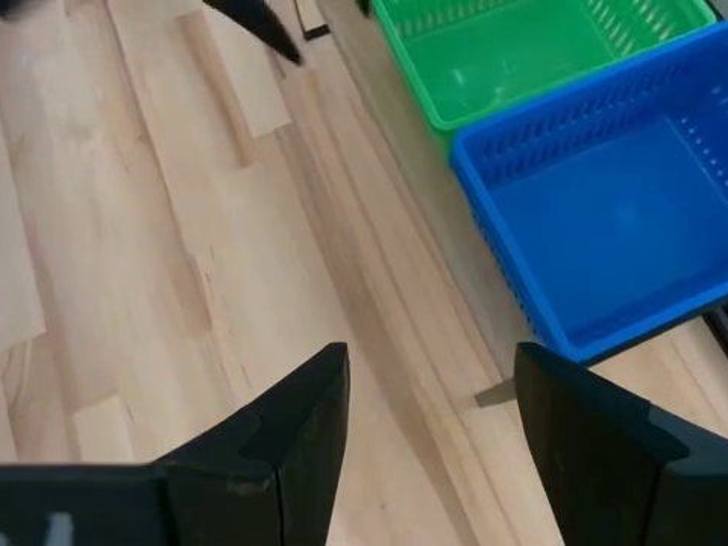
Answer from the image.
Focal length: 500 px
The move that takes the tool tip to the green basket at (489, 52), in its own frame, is 2 inches to the right, 3 inches up and 10 inches forward.
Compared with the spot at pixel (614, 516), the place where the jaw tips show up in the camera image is higher.
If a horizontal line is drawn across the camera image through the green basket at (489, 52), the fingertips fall below it.
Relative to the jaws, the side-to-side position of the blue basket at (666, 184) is 6 inches to the right.
